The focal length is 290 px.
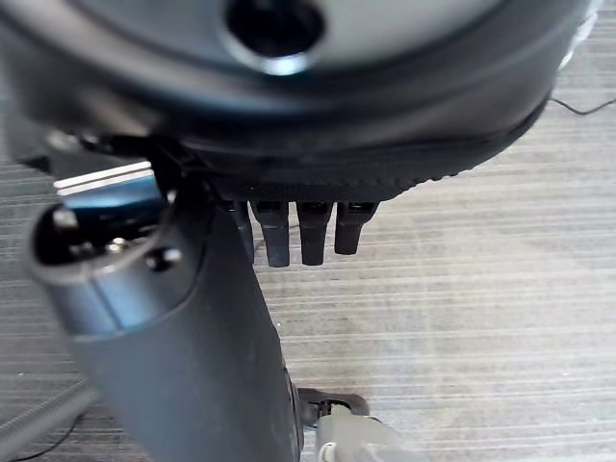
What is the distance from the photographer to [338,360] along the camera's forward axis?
2.026 feet

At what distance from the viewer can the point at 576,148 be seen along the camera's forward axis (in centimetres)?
70.2

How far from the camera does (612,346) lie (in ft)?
1.992

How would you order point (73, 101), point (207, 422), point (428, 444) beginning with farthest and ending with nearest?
point (428, 444) > point (207, 422) > point (73, 101)

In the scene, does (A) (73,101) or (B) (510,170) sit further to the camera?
(B) (510,170)

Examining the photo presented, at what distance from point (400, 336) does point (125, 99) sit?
2.169 ft

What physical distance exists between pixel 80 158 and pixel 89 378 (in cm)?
4.1

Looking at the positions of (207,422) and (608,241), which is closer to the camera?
(207,422)

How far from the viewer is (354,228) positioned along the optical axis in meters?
0.154

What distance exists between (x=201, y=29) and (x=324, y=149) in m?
0.027

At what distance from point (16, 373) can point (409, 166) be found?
933 mm

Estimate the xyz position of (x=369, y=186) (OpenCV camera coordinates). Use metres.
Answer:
(0.017, -0.015, 0.079)

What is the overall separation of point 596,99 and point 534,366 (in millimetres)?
684

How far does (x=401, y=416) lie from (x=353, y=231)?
590mm

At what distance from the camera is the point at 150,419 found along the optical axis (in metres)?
0.061

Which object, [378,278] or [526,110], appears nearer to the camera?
[526,110]

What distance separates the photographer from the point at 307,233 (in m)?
0.156

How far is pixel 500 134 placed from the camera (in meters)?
0.063

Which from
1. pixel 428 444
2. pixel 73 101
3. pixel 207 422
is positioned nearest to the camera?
pixel 73 101

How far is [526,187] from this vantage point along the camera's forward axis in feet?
2.249

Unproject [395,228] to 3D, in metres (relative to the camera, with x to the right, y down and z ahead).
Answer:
(0.204, -0.031, 0.675)

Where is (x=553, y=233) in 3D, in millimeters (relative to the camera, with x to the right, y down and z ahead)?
(560, -19, 660)

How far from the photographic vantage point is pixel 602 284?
633mm
